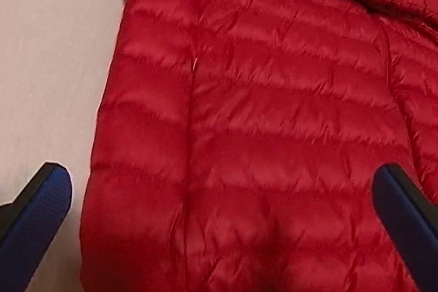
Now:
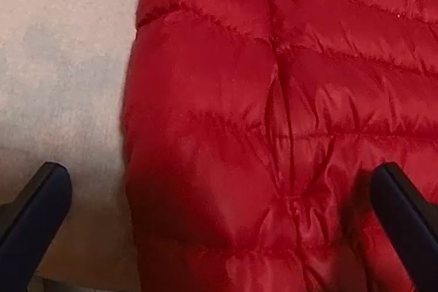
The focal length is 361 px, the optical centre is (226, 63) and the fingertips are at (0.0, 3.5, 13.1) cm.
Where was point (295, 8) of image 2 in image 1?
[210, 150]
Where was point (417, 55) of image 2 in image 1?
[319, 179]
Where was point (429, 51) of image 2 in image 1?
[335, 173]
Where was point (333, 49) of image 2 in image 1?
[234, 185]
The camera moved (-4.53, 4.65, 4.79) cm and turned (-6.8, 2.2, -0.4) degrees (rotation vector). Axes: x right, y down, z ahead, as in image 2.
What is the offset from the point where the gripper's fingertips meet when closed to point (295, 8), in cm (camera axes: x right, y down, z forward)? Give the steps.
Match in image 1: (210, 150)
Lens distortion: small
Without the rotation = (210, 150) rotated by (6.8, -2.2, 0.4) degrees = (196, 106)
Parallax in x = 196 - 295 = -99 px
Pixels from centre = 196 - 226 = -30 px
Depth = (focal length * move right - pixels from centre * move ahead) / parallax = (361 * (-4.53) - (-30) * 4.79) / (-99) = (-1635.33 - (-143.7)) / (-99) = -1491.63 / (-99) = 15.1 cm
Right of the camera = (x - centre x) * depth / focal length = (295 - 226) * 15.1 / 361 = 2.9 cm
Down from the camera = (y - centre y) * depth / focal length = (8 - 63) * 15.1 / 361 = -2.3 cm
From the fingertips = (right, down, depth) - fingertips = (2.9, -2.3, 15.1) - (0.0, 3.5, 13.1) = (2.9, -5.8, 2.0) cm
Between the fingers? no
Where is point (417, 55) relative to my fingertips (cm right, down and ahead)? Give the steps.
Match in image 1: (319, 179)
Lens distortion: too large to triangulate
Depth by eye: about 15.4 cm
Right of the camera: about 9.1 cm
Down from the camera: about -0.4 cm
From the fingertips = (right, down, depth) - fingertips = (9.1, -0.4, 15.4) - (0.0, 3.5, 13.1) = (9.1, -3.9, 2.3) cm
Between the fingers? no
